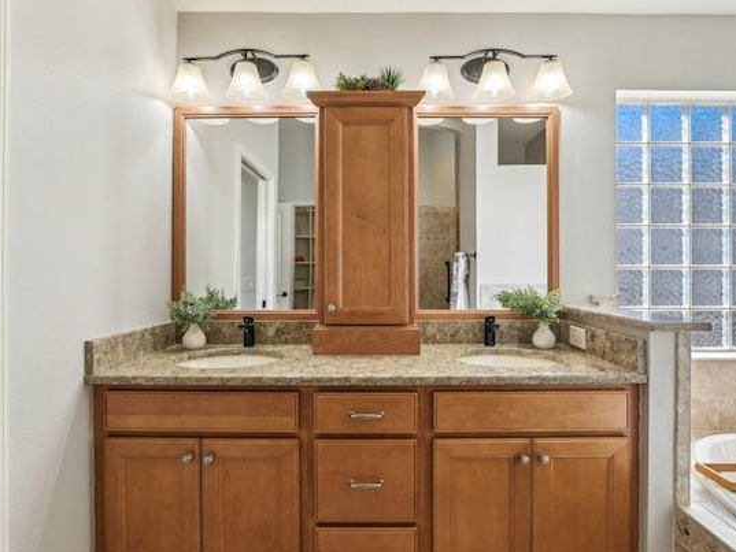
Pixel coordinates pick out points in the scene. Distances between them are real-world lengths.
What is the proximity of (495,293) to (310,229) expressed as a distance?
35.2 inches

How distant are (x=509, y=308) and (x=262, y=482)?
1.25 metres

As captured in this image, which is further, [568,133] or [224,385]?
[568,133]

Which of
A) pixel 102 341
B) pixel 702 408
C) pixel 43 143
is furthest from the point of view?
pixel 702 408

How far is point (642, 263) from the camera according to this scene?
2.05 meters

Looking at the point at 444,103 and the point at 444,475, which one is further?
the point at 444,103

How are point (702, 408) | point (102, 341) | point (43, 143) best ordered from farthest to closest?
point (702, 408) → point (102, 341) → point (43, 143)

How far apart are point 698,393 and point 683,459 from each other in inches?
28.7

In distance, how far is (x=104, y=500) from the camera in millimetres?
1379

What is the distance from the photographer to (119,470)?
138 centimetres

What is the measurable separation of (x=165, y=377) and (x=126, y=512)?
45cm

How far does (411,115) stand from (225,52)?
957mm

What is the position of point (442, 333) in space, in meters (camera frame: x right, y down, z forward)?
(0.34, 0.26, 1.96)

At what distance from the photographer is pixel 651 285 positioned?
2.05 m

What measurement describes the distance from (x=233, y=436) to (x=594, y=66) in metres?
2.19

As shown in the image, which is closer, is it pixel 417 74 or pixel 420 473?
pixel 420 473

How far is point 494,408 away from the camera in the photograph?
4.53 ft

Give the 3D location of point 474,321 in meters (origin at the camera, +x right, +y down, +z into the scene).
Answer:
(0.49, 0.21, 1.96)

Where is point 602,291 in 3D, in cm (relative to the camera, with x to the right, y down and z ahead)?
(109, 7, 199)

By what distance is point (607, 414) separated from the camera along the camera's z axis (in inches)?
54.0

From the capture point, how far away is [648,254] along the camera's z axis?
6.72ft

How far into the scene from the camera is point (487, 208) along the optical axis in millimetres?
1975

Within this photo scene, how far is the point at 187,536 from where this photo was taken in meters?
1.37
